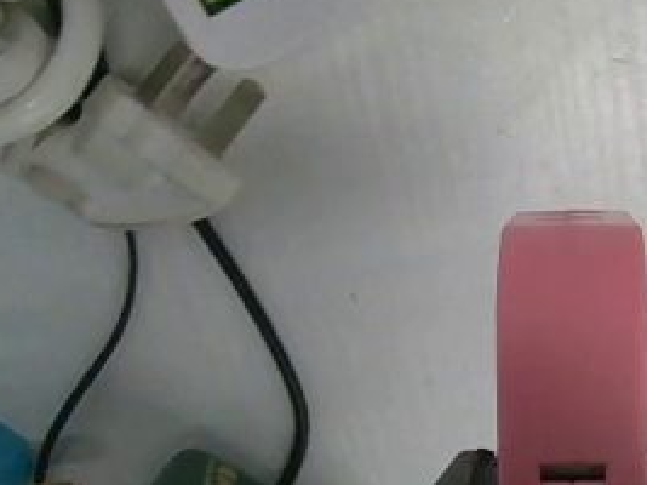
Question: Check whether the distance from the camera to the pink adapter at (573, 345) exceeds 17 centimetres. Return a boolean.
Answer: false

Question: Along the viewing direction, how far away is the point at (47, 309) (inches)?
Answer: It's 10.8 inches away.

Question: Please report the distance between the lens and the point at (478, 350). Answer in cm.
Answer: Depth: 27.3 centimetres.

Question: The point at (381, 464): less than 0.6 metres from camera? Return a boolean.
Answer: true

